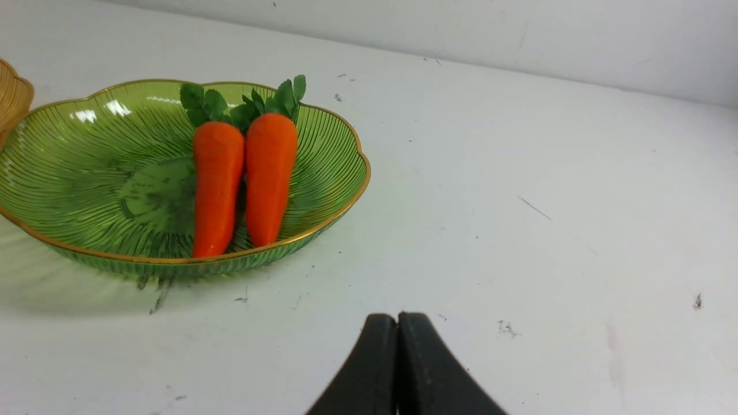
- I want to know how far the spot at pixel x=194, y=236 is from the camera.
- 35.1 cm
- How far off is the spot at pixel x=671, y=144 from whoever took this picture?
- 60.2 cm
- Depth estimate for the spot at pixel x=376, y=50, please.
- 73.7 cm
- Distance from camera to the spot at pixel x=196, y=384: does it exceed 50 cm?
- nope
